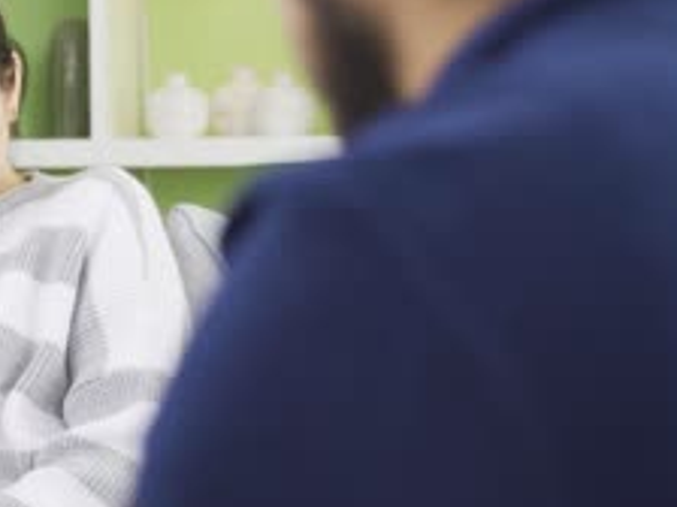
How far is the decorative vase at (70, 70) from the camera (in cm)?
284.6
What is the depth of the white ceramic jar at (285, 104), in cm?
273.8
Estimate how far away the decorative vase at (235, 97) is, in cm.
281.6
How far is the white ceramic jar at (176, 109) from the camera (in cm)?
279.1
